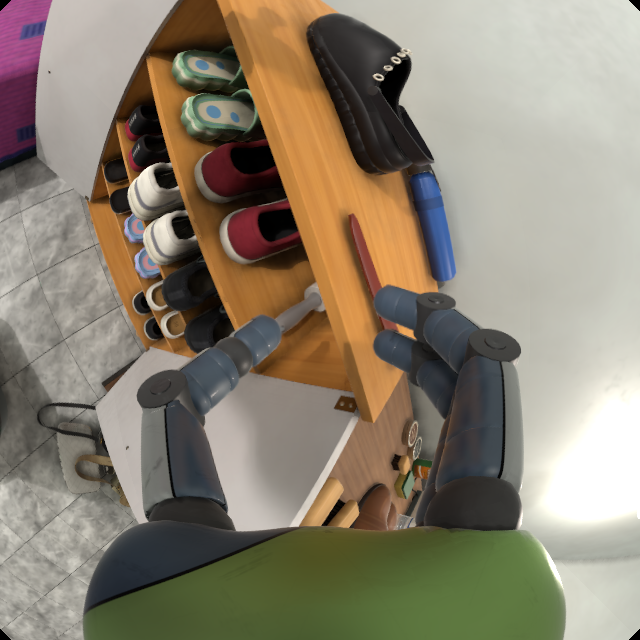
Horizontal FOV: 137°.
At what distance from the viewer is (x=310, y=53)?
204mm

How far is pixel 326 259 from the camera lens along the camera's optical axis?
21.8cm

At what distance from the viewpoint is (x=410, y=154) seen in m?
0.23

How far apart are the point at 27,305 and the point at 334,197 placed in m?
1.06

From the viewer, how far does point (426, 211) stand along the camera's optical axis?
0.39 meters

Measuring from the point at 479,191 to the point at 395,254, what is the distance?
0.24 m

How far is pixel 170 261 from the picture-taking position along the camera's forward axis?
1.508ft

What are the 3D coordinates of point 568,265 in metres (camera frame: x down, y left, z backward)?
(-0.101, -0.459, -0.336)

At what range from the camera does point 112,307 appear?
0.80 meters

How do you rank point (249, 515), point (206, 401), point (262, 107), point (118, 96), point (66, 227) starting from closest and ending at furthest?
point (206, 401)
point (262, 107)
point (249, 515)
point (118, 96)
point (66, 227)

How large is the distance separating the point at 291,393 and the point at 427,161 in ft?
1.09

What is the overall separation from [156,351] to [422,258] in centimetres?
82.4

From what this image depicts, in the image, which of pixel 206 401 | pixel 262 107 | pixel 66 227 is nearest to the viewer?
pixel 206 401

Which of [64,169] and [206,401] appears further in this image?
[64,169]

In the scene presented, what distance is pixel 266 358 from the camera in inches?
17.16

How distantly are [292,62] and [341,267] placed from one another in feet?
0.74

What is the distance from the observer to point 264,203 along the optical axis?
0.43m

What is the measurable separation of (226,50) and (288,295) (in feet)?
1.62

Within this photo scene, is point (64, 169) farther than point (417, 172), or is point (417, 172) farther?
point (64, 169)

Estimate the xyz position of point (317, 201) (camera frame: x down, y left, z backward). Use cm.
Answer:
(-9.9, 0.2, -21.0)

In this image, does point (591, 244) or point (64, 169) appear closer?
point (591, 244)

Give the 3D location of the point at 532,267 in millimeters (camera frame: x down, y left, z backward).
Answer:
(-99, -399, -386)

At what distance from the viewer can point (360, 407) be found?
11.09 inches
